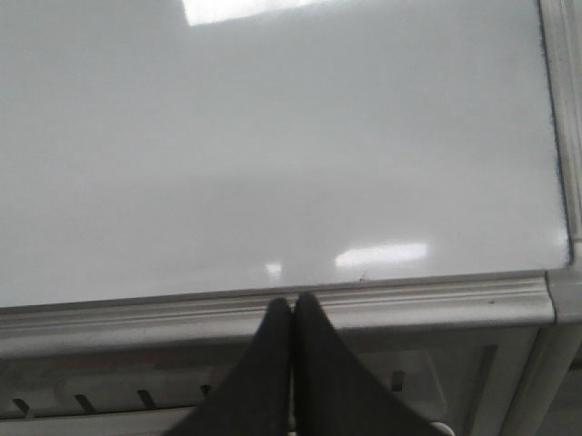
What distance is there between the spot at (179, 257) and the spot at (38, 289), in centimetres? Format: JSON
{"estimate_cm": 5.7}
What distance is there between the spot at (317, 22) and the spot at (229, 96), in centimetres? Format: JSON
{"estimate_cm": 5.3}
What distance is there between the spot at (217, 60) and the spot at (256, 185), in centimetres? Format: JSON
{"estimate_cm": 6.0}
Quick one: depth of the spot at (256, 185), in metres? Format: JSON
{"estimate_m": 0.189}
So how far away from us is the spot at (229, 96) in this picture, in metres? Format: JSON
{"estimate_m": 0.197}
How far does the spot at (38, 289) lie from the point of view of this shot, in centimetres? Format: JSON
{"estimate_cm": 18.1}
